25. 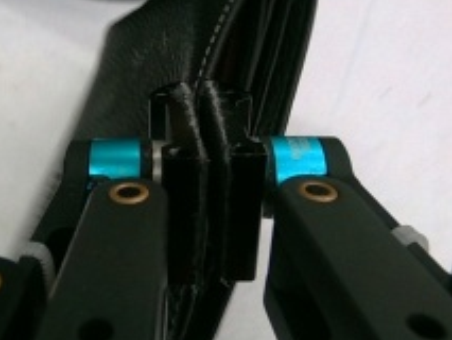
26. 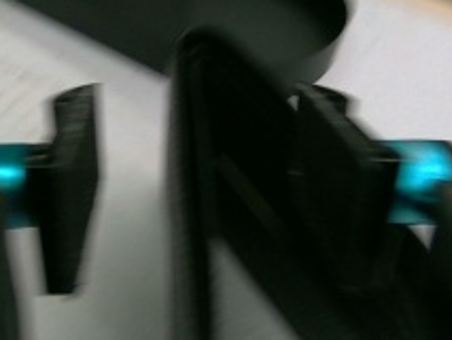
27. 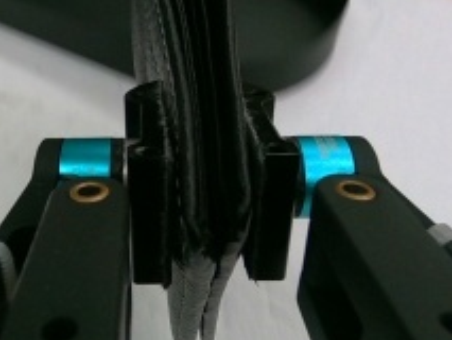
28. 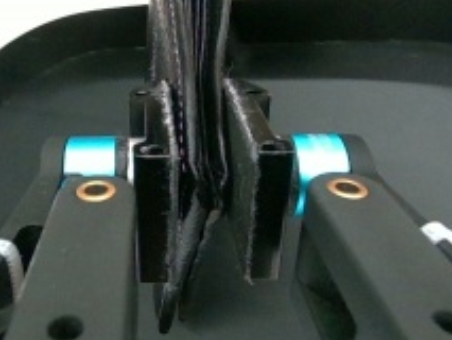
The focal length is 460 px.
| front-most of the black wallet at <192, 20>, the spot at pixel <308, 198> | The spot at pixel <308, 198>. |
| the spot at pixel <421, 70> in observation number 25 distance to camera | 258 mm. |
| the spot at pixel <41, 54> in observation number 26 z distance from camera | 273 mm. |
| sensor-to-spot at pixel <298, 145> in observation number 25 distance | 97 mm. |
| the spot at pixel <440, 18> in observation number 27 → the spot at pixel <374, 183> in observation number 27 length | 282 mm. |
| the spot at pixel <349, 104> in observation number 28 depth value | 189 mm. |
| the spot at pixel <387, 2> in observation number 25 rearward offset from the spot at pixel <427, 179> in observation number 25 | 63 mm. |
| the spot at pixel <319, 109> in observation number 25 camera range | 231 mm. |
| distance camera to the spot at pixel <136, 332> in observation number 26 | 184 mm. |
